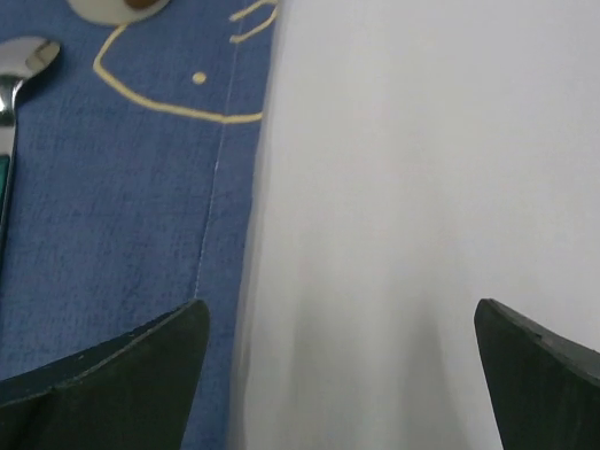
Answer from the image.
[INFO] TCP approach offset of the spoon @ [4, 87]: 128 mm
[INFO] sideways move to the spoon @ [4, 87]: 173 mm to the left
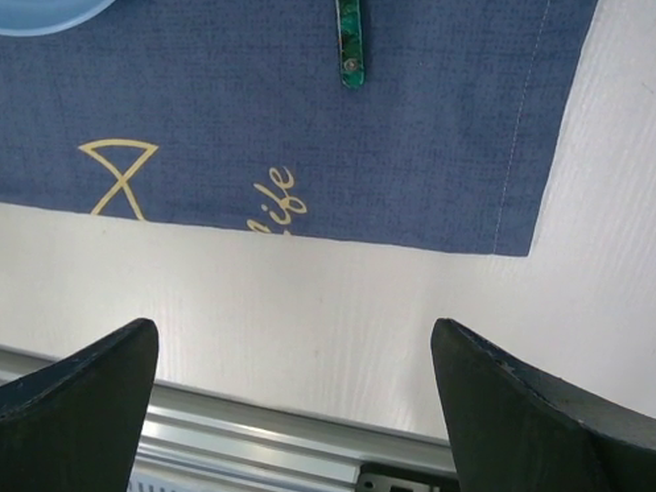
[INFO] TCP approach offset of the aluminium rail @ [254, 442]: 73 mm
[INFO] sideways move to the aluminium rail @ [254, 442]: 38 mm to the left
